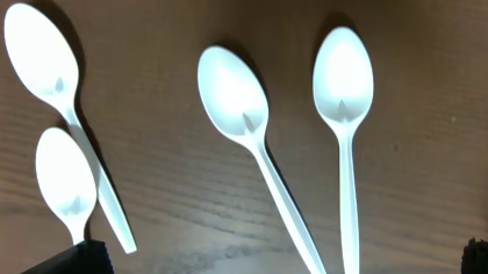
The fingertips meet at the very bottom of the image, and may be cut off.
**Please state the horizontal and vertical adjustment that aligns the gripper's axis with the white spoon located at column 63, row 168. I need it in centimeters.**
You'd move 13.7 cm left and 5.4 cm down.

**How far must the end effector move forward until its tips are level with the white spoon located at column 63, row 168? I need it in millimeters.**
129 mm or so.

